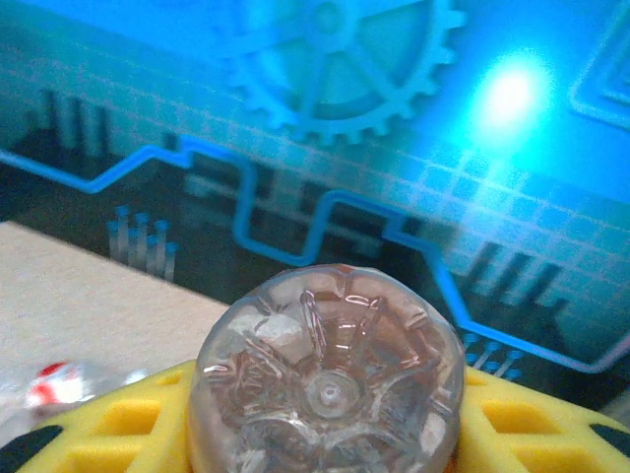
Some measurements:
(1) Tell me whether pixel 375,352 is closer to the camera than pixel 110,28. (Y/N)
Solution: Y
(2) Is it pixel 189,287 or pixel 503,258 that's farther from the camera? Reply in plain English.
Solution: When pixel 189,287 and pixel 503,258 are compared by camera distance, the farther is pixel 189,287.
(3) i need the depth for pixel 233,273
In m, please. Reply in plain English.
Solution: Relative to the camera, pixel 233,273 sits at a depth of 0.659 meters.
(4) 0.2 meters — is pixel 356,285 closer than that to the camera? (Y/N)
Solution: Y
